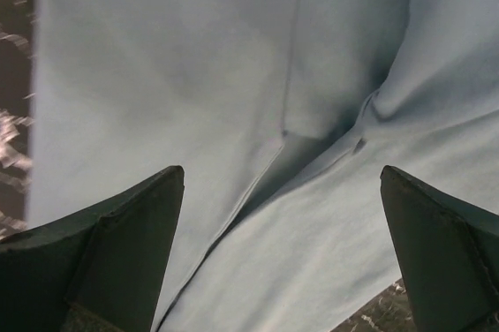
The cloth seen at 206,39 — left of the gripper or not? Yes
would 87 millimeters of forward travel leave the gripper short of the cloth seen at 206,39 No
